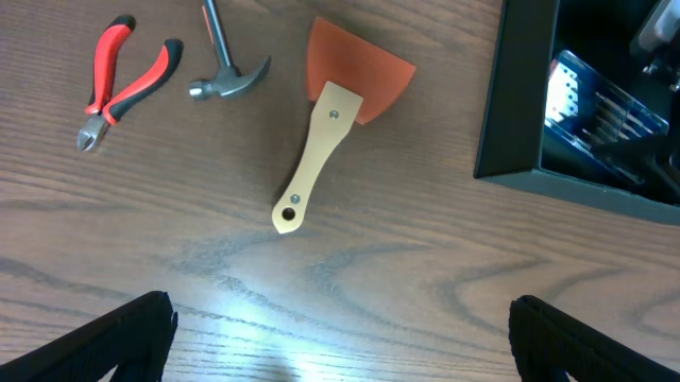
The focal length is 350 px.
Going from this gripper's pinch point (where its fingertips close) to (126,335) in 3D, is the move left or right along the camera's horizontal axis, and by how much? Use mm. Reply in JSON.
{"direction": "left", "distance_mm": 47}

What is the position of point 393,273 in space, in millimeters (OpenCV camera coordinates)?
(43, 70, 295)

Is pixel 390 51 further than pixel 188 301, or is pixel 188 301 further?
pixel 390 51

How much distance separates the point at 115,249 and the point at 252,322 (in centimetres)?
12.0

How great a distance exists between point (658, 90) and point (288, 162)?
37.5 centimetres

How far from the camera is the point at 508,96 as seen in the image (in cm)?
28.7

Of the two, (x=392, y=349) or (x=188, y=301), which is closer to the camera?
(x=188, y=301)

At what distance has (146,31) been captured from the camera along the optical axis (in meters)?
0.278

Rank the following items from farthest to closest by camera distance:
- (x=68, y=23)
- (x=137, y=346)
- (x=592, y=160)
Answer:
(x=592, y=160)
(x=68, y=23)
(x=137, y=346)

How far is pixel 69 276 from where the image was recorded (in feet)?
0.849

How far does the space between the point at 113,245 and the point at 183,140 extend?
3.83 inches

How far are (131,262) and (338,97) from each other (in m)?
0.209

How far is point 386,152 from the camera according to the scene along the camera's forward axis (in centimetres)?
30.1

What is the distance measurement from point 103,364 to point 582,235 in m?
0.375

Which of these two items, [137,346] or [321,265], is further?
[321,265]

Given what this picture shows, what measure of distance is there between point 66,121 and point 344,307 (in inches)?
10.42

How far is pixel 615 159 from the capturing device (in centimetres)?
30.6

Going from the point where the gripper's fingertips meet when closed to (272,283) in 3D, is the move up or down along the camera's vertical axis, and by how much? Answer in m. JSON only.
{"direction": "down", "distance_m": 0.041}

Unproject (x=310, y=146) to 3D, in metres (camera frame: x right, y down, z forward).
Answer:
(-0.026, -0.036, 0.277)

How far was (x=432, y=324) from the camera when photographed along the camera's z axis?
297 millimetres

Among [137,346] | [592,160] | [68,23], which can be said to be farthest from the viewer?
[592,160]

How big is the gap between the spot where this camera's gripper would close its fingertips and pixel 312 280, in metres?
0.195

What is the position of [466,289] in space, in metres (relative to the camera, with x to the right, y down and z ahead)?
(0.110, 0.086, 0.304)

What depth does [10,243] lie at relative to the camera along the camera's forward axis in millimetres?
254

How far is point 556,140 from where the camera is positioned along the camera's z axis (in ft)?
1.061

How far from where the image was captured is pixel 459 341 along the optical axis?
300 mm

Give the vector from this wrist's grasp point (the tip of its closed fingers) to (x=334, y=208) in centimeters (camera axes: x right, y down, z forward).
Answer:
(-0.6, -2.0, 19.6)
